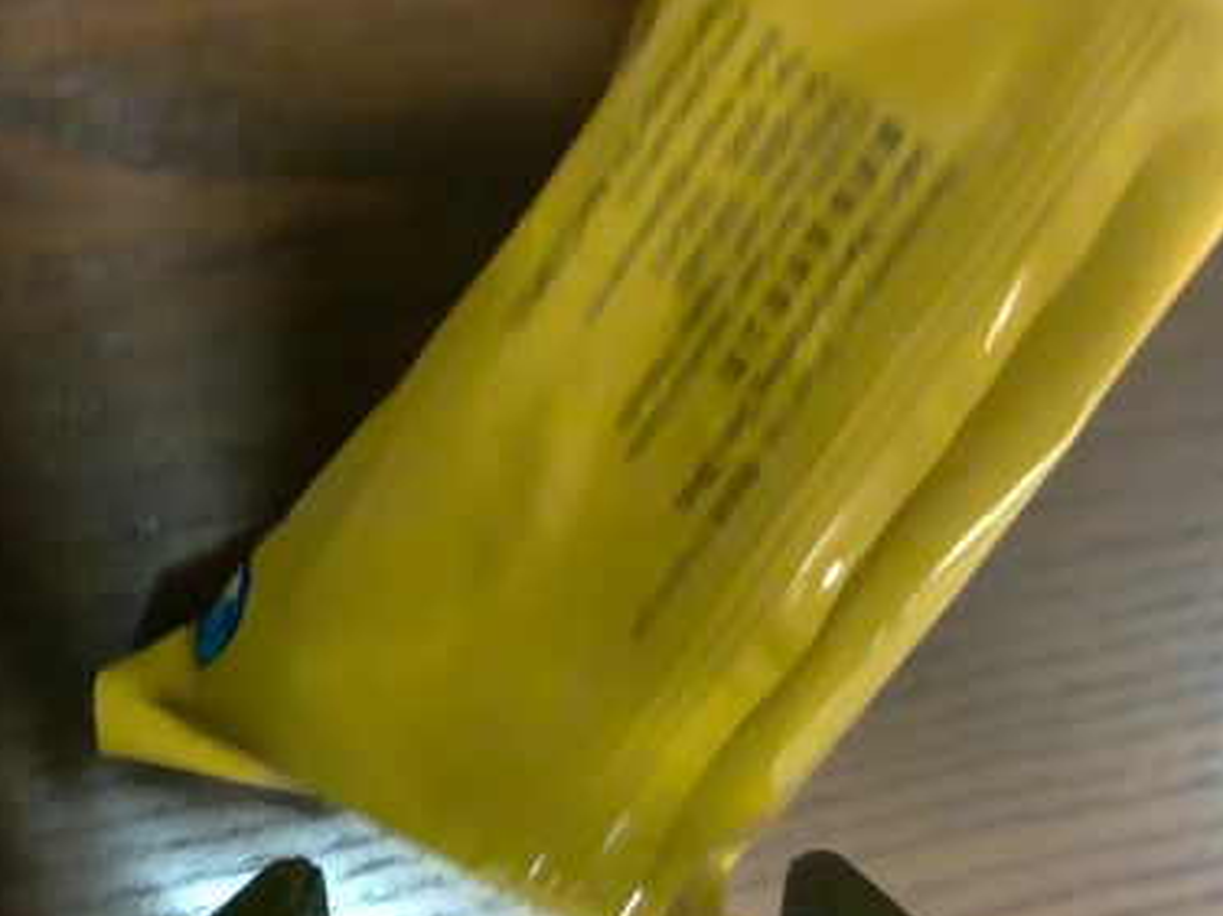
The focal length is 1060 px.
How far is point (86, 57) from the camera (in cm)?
9.2
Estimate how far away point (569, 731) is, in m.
0.079
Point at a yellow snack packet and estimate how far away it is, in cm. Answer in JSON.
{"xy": [598, 585], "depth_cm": 7.8}
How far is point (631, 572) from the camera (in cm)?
7.7
